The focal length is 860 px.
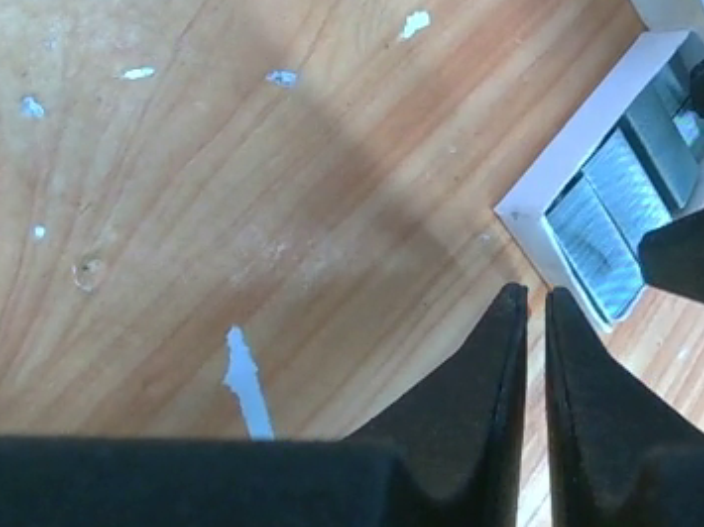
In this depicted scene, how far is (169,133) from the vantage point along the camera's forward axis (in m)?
0.129

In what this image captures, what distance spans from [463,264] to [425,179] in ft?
0.058

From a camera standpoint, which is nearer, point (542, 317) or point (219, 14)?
point (219, 14)

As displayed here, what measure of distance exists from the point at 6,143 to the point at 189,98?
0.024 m

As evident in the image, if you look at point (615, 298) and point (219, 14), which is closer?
point (219, 14)

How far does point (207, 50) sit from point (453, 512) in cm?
10.0

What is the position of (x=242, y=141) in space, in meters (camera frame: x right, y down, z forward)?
(-0.016, -0.019, 0.134)

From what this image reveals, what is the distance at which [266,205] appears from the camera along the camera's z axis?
13.7 centimetres

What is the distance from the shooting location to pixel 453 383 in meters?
0.099

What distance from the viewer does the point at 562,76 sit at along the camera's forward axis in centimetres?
16.3

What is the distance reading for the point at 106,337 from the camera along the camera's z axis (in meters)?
0.128

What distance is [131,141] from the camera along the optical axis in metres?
0.127

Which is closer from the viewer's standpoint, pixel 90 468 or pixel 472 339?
pixel 90 468

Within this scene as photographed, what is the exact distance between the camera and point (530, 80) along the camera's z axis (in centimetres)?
15.9

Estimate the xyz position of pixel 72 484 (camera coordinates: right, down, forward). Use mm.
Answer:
(-11, 8, 37)

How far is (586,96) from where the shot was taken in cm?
16.6

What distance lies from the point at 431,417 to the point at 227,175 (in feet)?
0.195

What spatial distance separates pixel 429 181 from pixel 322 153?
0.069ft

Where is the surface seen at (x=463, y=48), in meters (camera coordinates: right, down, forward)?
(0.020, -0.039, 0.151)

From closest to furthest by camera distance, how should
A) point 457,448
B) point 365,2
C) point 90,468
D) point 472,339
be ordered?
point 90,468 → point 457,448 → point 472,339 → point 365,2

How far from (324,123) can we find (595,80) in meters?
0.061

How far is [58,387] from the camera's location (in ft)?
0.414

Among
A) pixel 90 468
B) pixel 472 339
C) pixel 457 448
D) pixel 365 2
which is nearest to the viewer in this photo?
pixel 90 468
